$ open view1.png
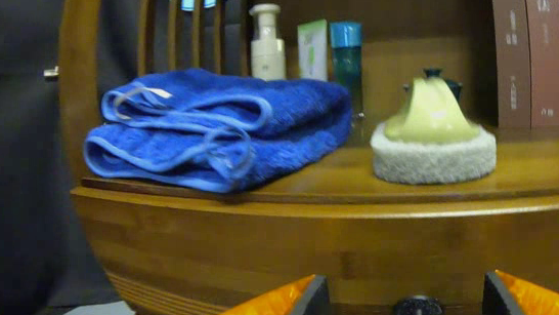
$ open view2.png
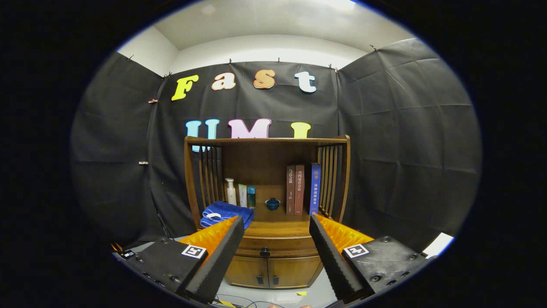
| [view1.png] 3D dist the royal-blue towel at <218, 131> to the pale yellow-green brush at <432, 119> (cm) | 12 |
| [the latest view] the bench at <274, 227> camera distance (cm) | 50 |
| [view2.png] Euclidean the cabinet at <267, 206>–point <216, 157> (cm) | 39 |
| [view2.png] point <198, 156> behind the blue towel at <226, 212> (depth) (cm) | 56 |
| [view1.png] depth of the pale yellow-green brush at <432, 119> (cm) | 16 |
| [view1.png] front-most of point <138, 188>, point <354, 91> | point <138, 188> |
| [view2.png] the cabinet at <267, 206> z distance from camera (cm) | 67 |
